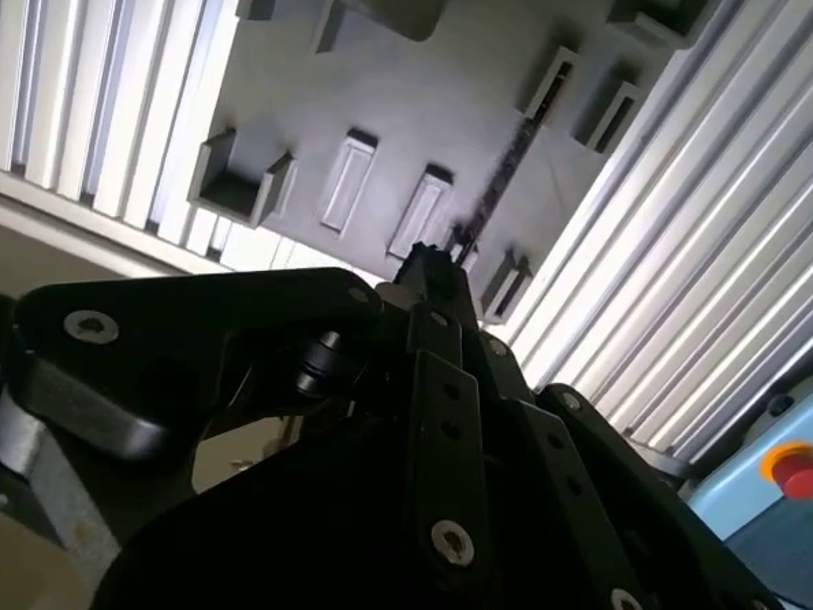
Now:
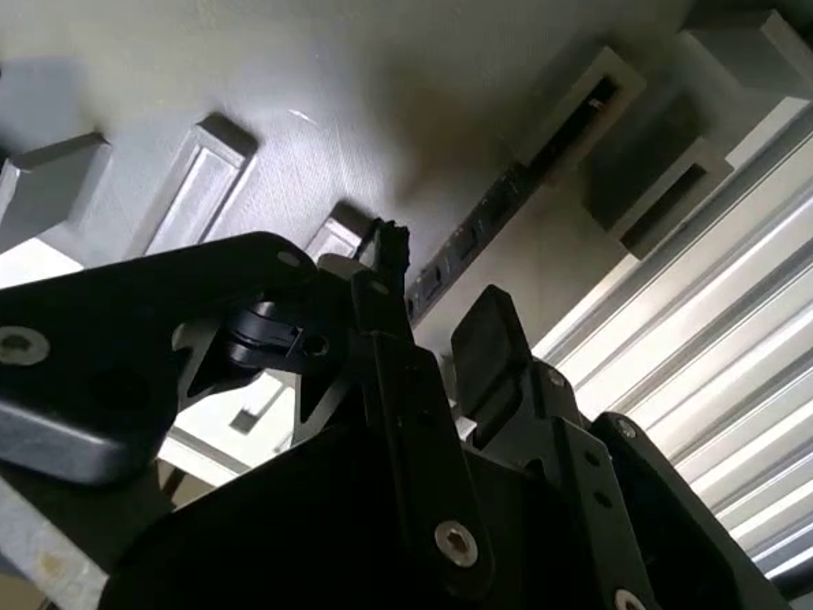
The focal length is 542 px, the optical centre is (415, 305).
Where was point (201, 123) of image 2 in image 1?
[349, 134]
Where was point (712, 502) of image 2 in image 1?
[712, 325]
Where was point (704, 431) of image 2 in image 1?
[691, 272]
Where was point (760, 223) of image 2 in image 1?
[687, 124]
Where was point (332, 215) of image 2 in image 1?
[426, 172]
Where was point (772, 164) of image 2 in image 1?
[684, 86]
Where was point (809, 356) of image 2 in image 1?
[747, 204]
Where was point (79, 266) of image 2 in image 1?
[280, 237]
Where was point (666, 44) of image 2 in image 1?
[598, 33]
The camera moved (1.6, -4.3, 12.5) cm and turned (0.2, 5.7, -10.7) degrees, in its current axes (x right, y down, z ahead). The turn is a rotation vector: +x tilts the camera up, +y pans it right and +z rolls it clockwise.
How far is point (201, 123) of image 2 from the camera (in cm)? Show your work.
Same point in image 1: (349, 134)
Lens distortion: small
With the camera's turn undone = (349, 134) rotated by (-0.2, -5.7, 10.7) degrees = (327, 119)
Shift in x = 327 - 201 = 126 px
Pixels from centre = 327 - 415 = -88 px
Depth = (focal length * move right - pixels from centre * move ahead) / shift = (542 * 1.6 - (-88) * 12.5) / 126 = (867.2 - (-1100)) / 126 = 1967.2 / 126 = 15.6 cm
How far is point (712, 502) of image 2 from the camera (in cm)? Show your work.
Same point in image 1: (712, 325)
Lens distortion: small
With the camera's turn undone = (712, 325) rotated by (-0.2, -5.7, 10.7) degrees = (637, 373)
Shift in y = 373 - 502 = -129 px
Pixels from centre = 373 - 305 = 68 px
Depth = (focal length * move down - pixels from centre * move ahead) / shift = (542 * (-4.3) - 68 * 12.5) / (-129) = (-2330.6 - 850) / (-129) = -3180.6 / (-129) = 24.7 cm
